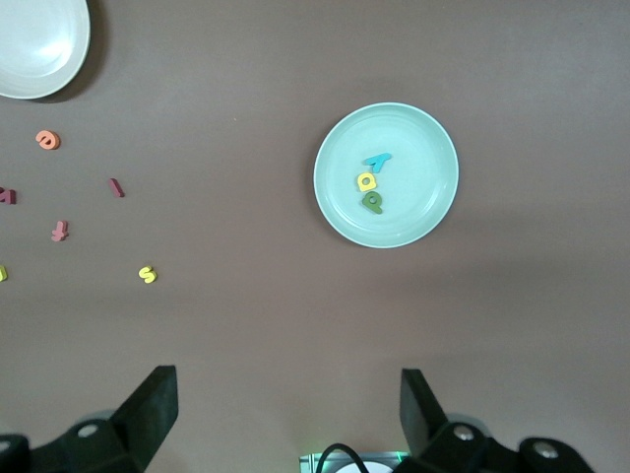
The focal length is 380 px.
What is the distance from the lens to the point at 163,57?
507mm

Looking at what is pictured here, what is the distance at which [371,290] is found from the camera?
592 mm

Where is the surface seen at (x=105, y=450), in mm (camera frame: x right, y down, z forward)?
(-55, 56, 99)

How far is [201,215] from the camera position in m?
0.563

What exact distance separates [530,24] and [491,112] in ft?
0.385

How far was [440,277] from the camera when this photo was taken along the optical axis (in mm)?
585

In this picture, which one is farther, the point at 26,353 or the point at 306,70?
the point at 26,353

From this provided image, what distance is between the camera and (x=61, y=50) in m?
0.498

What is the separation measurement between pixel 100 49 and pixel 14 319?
0.446 meters

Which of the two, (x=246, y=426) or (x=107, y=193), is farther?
(x=246, y=426)

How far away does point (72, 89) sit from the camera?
518 millimetres

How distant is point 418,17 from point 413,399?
51.1cm

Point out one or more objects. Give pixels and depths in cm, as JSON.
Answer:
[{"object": "green plate", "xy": [423, 211], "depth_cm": 54.9}]

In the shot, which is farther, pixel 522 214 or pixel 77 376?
pixel 77 376

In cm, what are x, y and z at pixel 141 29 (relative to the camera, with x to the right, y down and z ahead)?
(-23.3, -27.6, 49.8)

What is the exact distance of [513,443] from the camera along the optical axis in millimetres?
666

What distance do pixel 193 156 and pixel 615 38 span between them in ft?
1.930

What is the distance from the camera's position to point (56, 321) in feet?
2.002
